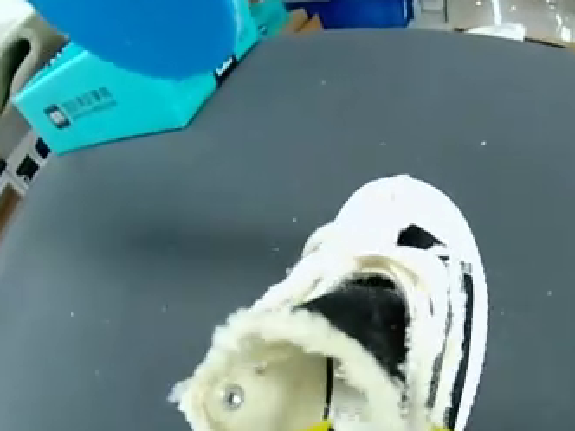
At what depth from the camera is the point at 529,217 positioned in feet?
0.71

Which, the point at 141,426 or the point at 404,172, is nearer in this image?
the point at 141,426

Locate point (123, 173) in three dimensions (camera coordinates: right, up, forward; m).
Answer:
(-0.203, 0.058, 0.417)

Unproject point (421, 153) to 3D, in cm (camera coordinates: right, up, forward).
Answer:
(10.7, 5.4, 28.2)

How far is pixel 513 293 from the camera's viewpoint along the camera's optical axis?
0.620 feet

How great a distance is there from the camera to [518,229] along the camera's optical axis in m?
0.21

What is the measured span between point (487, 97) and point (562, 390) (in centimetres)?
27.8

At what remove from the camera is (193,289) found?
0.27m

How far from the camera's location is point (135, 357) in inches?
9.89

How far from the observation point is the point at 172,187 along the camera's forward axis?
0.36 meters

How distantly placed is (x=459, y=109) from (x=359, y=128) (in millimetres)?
97

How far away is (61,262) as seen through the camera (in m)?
0.36

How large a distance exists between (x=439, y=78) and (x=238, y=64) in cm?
28.5

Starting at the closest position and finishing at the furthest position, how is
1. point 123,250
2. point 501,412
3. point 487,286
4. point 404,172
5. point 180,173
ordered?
1. point 501,412
2. point 487,286
3. point 404,172
4. point 123,250
5. point 180,173

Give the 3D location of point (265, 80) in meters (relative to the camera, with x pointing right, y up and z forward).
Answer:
(-0.033, 0.170, 0.437)

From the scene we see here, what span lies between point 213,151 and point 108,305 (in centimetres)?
18.2

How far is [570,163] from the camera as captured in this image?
0.23 metres

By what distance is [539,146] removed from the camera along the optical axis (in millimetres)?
254

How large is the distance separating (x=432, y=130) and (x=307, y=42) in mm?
275

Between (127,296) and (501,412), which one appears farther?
(127,296)

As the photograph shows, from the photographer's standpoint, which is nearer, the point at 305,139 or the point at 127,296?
the point at 127,296

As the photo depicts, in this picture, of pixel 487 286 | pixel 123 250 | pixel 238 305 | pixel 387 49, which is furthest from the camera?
pixel 387 49

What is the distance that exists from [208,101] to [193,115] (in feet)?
0.11
